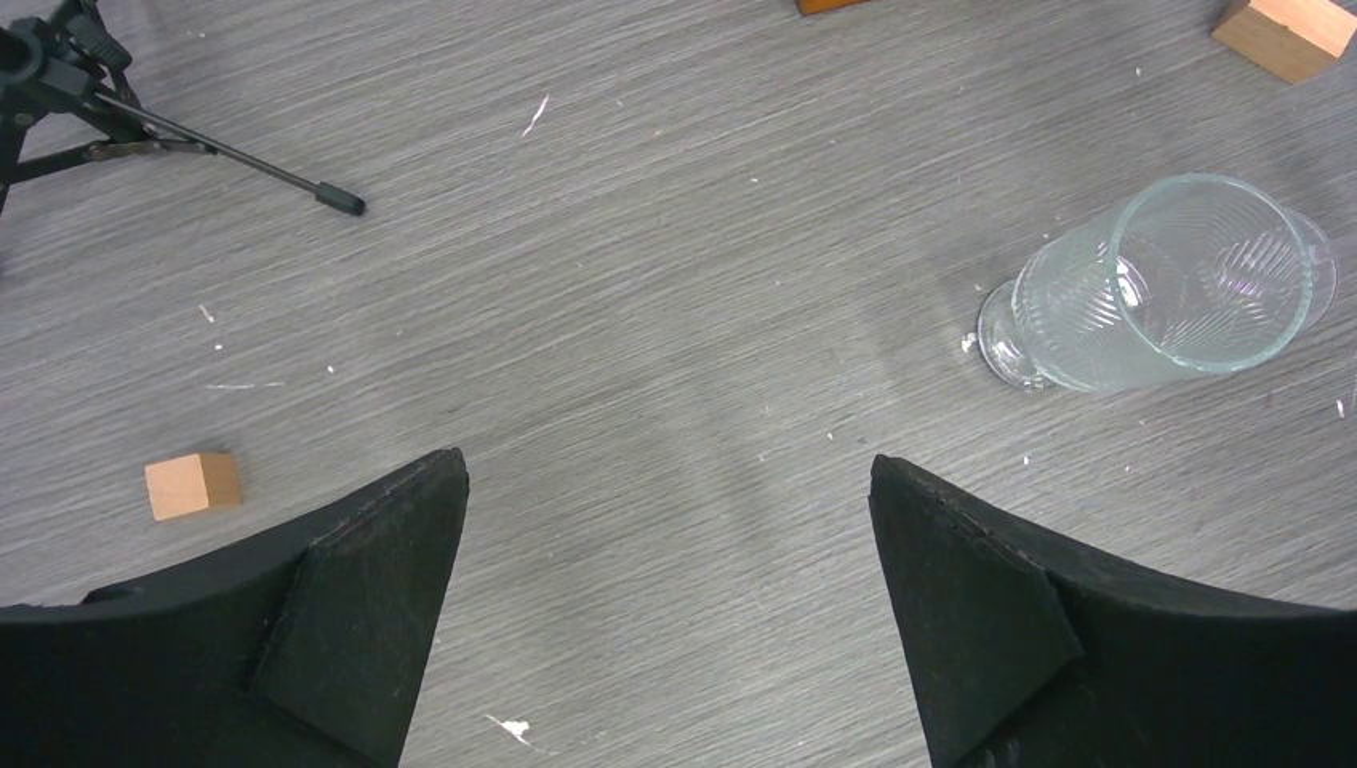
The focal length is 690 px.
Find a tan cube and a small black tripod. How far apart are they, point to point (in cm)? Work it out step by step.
Tan cube: pixel (191, 480), depth ≈ 29.8 cm
Small black tripod: pixel (63, 55), depth ≈ 27.6 cm
Difference across the image ≈ 17.8 cm
Depth difference = 29.8 − 27.6 = 2.2 cm
Distance = √(difference across the image² + depth difference²) = √(17.8² + 2.2²) = 17.9 cm
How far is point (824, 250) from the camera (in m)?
0.340
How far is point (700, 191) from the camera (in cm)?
34.2
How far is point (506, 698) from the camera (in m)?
0.313
